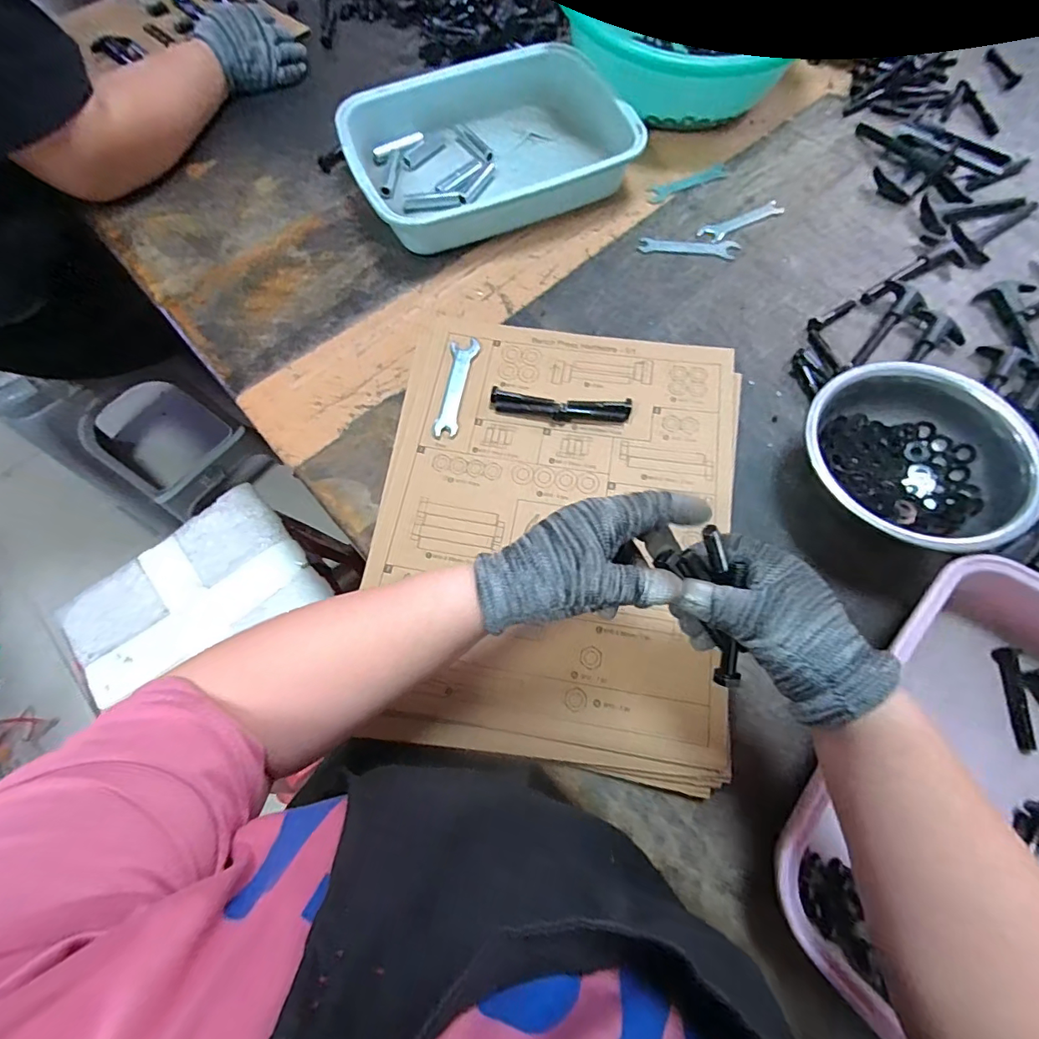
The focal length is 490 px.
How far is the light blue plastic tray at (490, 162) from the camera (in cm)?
58.5
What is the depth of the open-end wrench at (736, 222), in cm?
57.7
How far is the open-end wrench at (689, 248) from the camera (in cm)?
56.1
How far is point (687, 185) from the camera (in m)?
0.60
